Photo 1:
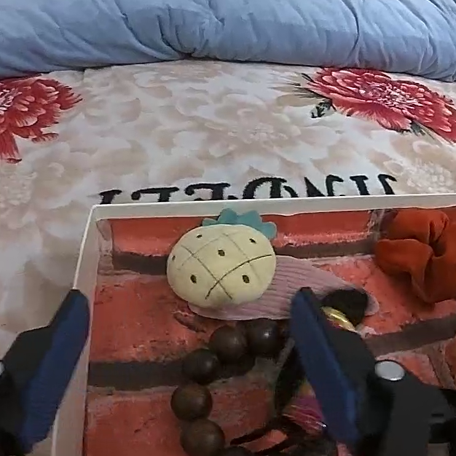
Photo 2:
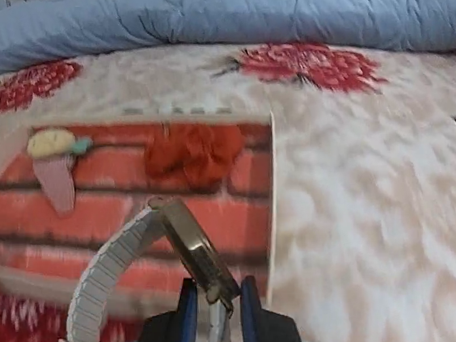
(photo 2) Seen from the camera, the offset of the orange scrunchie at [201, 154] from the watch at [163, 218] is 0.2 inches to the right, 1.8 inches up and 7.7 inches forward.
